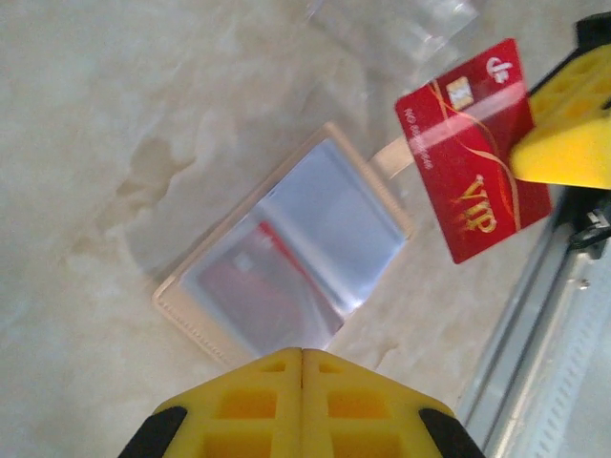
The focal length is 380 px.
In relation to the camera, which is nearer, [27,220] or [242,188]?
[27,220]

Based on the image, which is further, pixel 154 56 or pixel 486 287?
pixel 486 287

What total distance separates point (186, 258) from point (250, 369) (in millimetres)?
142

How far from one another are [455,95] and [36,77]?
198mm

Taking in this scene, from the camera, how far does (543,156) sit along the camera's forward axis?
0.507 ft

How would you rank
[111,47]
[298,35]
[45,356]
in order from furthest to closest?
[298,35]
[111,47]
[45,356]

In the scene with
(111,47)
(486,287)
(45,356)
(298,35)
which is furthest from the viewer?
(486,287)

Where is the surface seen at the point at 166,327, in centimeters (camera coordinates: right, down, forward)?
(-7.1, 5.2, 20.2)

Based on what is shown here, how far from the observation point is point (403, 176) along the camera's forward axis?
0.286 m

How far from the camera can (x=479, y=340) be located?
0.308 metres

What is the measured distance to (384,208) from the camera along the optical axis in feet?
0.873

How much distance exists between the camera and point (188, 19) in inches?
8.73

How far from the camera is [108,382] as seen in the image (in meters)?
0.187

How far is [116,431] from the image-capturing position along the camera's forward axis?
18.7cm

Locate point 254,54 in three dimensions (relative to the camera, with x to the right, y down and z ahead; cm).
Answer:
(-2.9, -11.3, 23.9)

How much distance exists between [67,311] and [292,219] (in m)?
0.129

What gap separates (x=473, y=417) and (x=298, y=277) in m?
0.194

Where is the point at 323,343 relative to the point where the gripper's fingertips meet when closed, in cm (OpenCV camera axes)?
(1.4, 3.5, 14.2)

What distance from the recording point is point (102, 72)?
0.651 feet

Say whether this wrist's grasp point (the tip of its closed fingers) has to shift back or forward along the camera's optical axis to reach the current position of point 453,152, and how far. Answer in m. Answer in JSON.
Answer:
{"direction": "forward", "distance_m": 0.064}

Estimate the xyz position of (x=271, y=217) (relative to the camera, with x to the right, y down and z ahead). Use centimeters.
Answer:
(-1.7, -0.9, 22.8)

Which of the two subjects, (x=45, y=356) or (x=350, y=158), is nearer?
(x=45, y=356)

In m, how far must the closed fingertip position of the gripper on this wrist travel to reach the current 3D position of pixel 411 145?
0.103

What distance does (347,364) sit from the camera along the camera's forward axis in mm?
82

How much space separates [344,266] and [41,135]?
183 mm

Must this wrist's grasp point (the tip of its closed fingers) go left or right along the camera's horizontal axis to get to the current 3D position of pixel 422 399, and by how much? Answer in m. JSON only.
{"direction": "right", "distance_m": 0.021}

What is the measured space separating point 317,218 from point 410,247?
0.284 feet
